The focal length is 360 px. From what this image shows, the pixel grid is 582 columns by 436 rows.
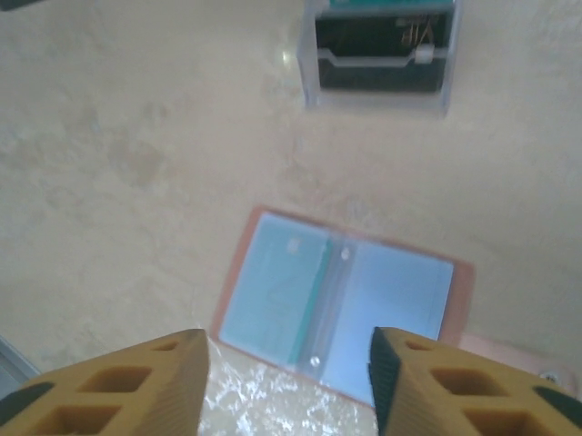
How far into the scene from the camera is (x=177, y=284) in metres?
0.285

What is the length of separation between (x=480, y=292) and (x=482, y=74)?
6.07 inches

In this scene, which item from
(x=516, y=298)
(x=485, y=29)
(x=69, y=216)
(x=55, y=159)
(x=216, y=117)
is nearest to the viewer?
(x=516, y=298)

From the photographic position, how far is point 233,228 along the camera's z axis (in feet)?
0.931

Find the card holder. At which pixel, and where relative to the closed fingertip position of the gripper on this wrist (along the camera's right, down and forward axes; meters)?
(401, 299), offset (0.071, 0.019, 0.134)

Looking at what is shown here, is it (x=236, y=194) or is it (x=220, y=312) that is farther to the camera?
(x=236, y=194)

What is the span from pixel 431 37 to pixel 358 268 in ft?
0.518

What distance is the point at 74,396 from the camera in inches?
2.37

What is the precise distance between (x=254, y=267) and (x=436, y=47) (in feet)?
0.637

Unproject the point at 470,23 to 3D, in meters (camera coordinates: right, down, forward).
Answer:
(0.138, -0.146, 0.269)

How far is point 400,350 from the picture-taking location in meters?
0.077

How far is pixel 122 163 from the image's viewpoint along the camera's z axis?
33.9 centimetres

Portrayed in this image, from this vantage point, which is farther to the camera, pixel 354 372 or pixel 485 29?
pixel 485 29

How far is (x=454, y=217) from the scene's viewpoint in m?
0.235

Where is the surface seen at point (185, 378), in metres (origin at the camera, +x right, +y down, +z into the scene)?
(-0.022, 0.035, 0.076)

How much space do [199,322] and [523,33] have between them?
31.7 centimetres

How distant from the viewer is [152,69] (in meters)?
0.361

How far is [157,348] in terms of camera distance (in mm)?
79
